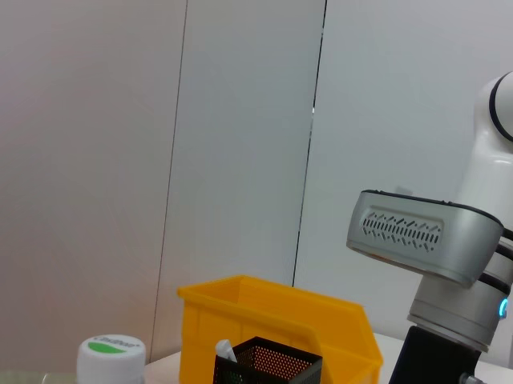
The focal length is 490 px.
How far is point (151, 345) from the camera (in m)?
0.67
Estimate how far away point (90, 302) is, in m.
0.57
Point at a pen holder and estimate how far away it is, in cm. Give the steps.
Location: (268, 362)
Edges: (216, 360), (321, 360)
Apparent size = 321 - 216 = 105 px
True size: about 9.4 cm
Depth = focal length * true size / apparent size = 490 * 9.4 / 105 = 43.9 cm
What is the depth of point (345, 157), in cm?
94.7
